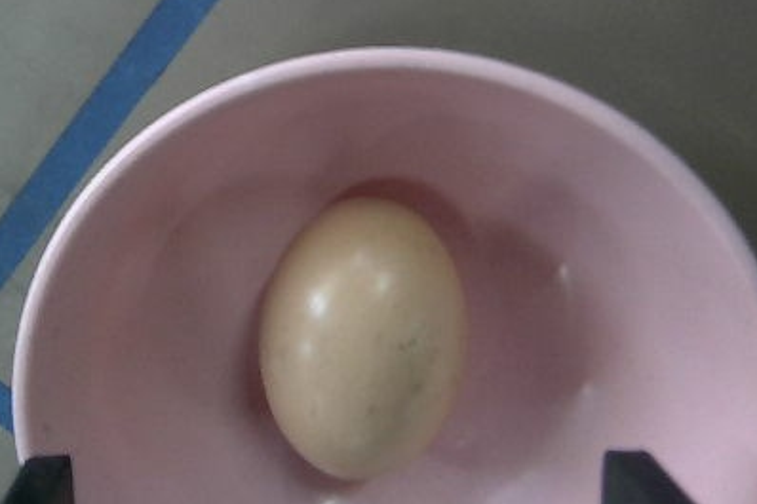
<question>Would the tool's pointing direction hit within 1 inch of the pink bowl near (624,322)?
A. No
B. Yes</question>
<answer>A. No</answer>
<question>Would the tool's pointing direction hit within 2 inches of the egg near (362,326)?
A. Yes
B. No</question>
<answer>A. Yes</answer>
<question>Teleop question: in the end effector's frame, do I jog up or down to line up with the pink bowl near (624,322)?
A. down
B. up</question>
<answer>B. up</answer>
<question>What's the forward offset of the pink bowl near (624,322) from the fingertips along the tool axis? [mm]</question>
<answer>18 millimeters.</answer>
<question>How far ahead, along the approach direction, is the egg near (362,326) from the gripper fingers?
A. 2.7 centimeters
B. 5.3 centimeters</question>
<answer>A. 2.7 centimeters</answer>
